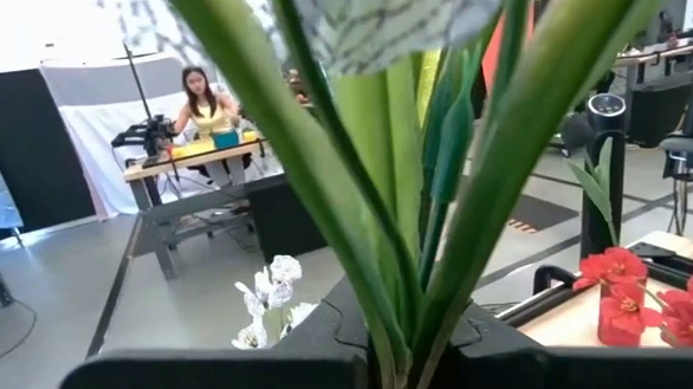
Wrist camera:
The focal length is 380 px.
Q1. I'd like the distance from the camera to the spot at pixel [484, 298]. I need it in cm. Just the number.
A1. 203.4

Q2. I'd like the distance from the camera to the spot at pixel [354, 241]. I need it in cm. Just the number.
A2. 6.6

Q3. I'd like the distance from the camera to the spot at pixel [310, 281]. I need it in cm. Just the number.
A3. 248.2

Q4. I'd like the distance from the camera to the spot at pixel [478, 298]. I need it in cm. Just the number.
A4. 204.3

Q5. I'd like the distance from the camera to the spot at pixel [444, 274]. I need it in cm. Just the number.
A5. 6.5

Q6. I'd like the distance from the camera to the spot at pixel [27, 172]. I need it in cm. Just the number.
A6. 398.0

